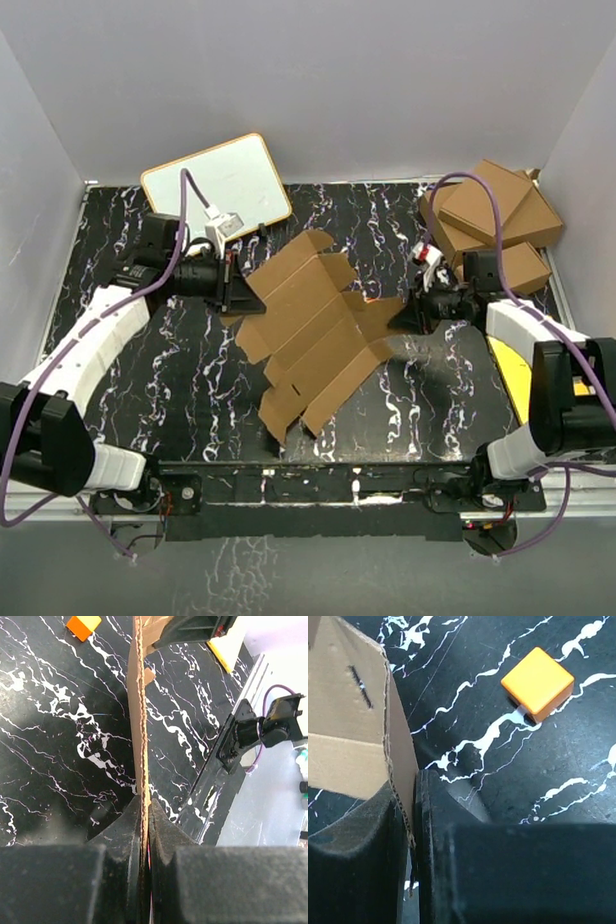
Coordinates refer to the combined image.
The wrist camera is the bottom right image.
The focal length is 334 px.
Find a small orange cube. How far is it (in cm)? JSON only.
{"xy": [538, 683], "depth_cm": 18.2}
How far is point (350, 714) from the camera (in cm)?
21.1
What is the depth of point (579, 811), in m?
0.19
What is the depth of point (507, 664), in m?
0.22
